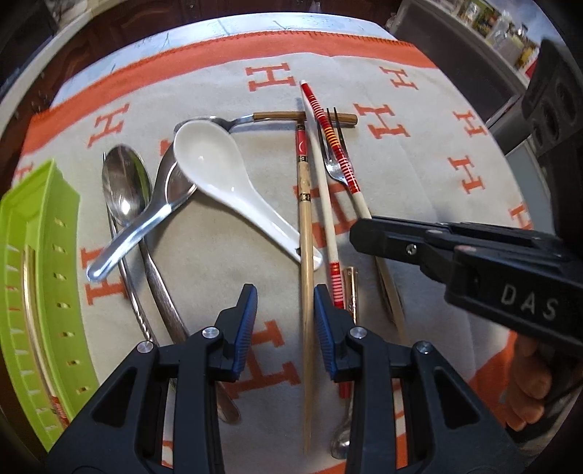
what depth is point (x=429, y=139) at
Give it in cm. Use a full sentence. From the lens, point (x=429, y=139) is about 18.3 cm away.
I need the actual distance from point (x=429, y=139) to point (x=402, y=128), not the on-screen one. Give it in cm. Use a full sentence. The segment joining point (x=429, y=139) and point (x=402, y=128) has a length of 3.4 cm.
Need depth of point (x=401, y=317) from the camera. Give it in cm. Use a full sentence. Point (x=401, y=317) appears at a camera distance of 12.7 cm.
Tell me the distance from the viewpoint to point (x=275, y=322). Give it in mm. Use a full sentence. The estimated depth of point (x=275, y=322) from the camera is 123 mm.
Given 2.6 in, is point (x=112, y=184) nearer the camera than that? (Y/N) N
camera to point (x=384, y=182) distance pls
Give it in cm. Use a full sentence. The depth of point (x=384, y=182) is 15.9 cm.
